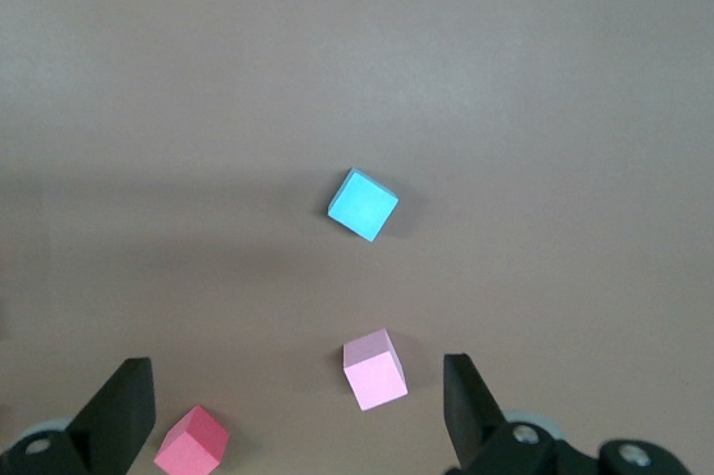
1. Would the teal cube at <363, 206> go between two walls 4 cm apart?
no
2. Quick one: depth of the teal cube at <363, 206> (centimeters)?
around 56.7 cm
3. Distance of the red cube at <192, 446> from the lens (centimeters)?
around 60.4 cm
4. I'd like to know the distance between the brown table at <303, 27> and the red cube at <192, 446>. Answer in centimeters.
around 53.1 cm
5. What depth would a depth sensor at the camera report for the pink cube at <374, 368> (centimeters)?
around 58.5 cm
